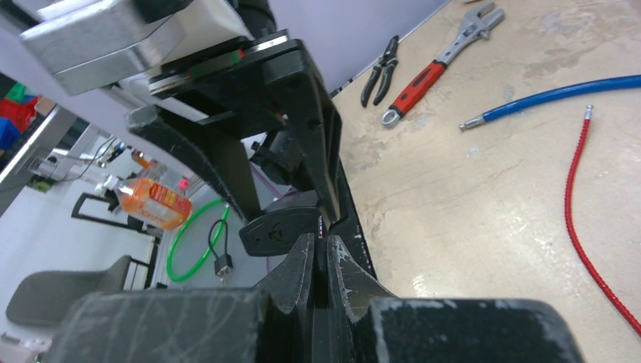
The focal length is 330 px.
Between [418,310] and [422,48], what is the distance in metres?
0.64

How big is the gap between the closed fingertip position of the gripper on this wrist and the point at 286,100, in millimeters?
76

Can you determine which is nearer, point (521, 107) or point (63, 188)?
point (521, 107)

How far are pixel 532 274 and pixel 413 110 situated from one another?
0.30 meters

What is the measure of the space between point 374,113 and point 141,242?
2899 millimetres

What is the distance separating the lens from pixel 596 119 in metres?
0.34

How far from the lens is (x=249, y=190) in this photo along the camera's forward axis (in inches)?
9.54

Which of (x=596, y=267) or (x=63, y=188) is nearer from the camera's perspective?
(x=596, y=267)

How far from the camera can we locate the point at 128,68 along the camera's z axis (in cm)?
11.6

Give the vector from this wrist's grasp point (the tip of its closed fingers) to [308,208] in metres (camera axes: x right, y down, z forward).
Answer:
(-0.010, -0.012, 0.056)

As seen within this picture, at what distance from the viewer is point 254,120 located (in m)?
0.23

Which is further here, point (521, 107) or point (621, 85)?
point (521, 107)

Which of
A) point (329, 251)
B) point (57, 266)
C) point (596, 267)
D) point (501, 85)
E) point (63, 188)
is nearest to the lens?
point (329, 251)

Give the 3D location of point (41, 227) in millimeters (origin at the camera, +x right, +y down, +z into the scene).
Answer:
(-2040, 295, 2318)

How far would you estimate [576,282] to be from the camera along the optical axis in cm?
28.3

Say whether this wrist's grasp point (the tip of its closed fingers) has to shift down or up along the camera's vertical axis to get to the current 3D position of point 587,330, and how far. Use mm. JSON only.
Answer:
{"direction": "down", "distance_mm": 91}

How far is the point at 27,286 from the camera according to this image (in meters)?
2.03

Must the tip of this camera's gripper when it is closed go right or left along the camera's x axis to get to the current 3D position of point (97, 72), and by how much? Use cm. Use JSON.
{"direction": "left", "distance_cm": 8.0}

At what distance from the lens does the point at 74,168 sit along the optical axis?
3.279 ft

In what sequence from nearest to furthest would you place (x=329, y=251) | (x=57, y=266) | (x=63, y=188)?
(x=329, y=251) → (x=57, y=266) → (x=63, y=188)

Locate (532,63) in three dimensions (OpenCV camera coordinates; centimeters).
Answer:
(26.9, -16.0, 42.4)

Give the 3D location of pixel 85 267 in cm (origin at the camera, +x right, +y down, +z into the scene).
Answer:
(-177.3, 59.9, 239.0)

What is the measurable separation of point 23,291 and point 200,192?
78.26 inches

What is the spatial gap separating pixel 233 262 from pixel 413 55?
20.04 inches

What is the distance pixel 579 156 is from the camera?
12.97 inches

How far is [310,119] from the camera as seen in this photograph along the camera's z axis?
18.5 centimetres

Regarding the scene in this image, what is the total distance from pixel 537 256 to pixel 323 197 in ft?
0.77
